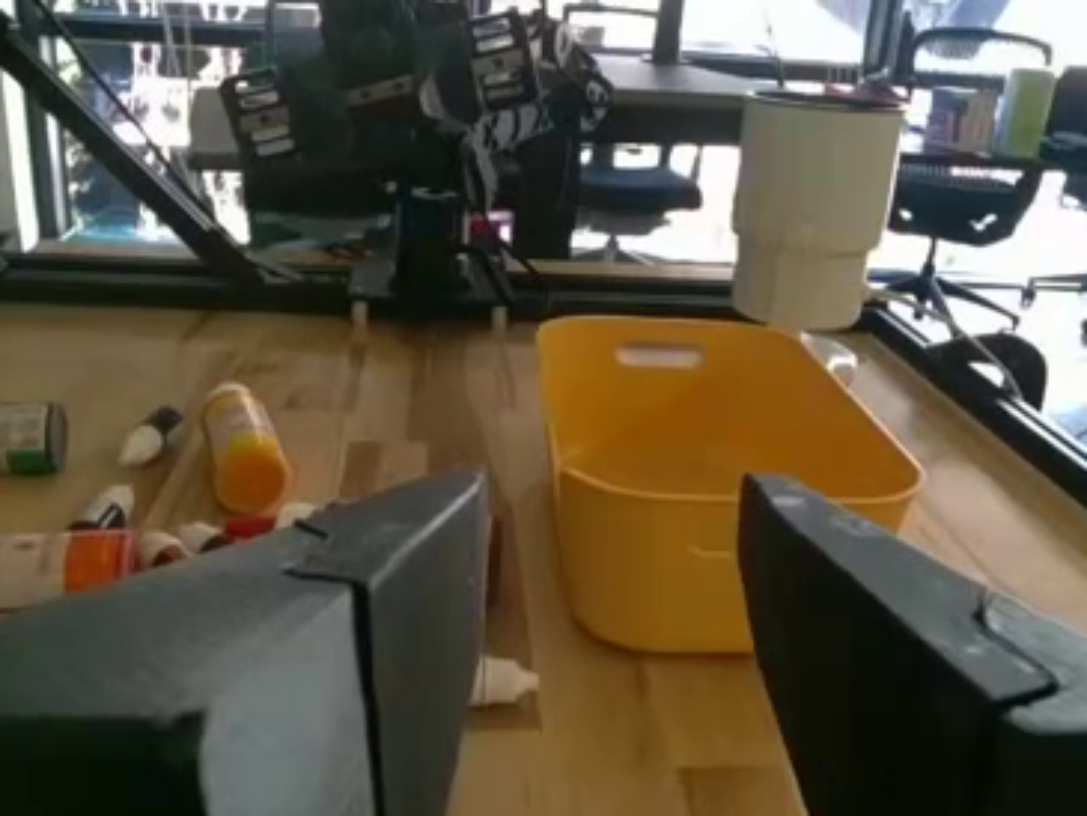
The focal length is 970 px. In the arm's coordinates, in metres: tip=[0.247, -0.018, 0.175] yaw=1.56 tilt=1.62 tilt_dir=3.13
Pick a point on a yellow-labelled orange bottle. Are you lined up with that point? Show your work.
Yellow-labelled orange bottle: at (239, 433)
Going straight down, the gripper lands: below the image
Error right in the image ≈ -0.145 m
Error up in the image ≈ 0.332 m
Image right, in the arm's axes = (cos(yaw), sin(yaw)) = (cos(1.56), sin(1.56)) = (0.011, 1.000)
Image up, in the arm's axes = (-sin(yaw), cos(yaw)) = (-1.000, 0.011)
Move = error right * image right + error up * image up = -0.145 * (0.011, 1.000) + 0.332 * (-1.000, 0.011) = (-0.334, -0.141) m
Target = tip + move = (0.247, -0.018) + (-0.334, -0.141) = (-0.087, -0.159) m
Distance to move = sqrt((-0.334)^2 + (-0.141)^2) = 0.363 m
Lined up (within 0.02 m)? 0.363 >= 0.02, so no
